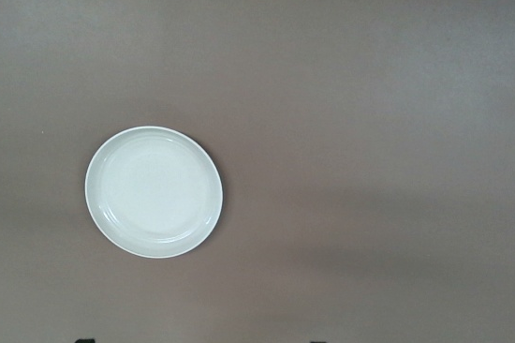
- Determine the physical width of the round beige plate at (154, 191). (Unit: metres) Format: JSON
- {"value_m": 0.201}
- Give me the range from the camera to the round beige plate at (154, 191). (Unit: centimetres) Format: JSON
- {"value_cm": 54.6}
